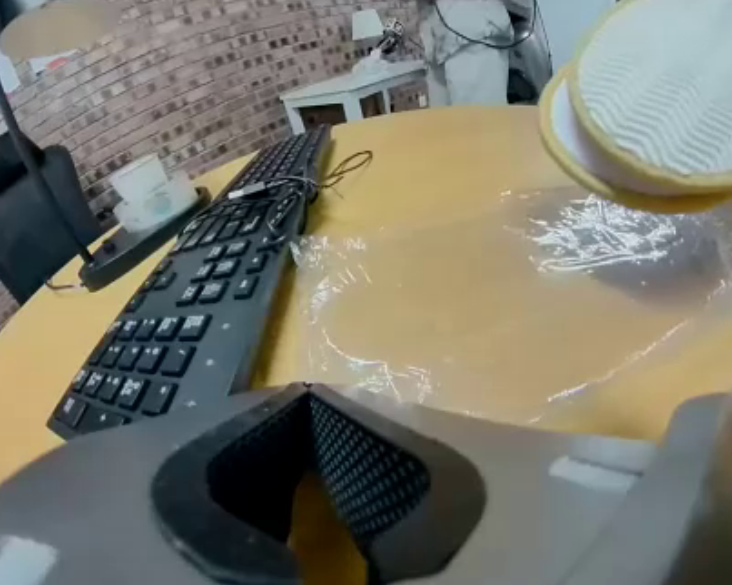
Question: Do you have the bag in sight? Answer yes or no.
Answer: Yes.

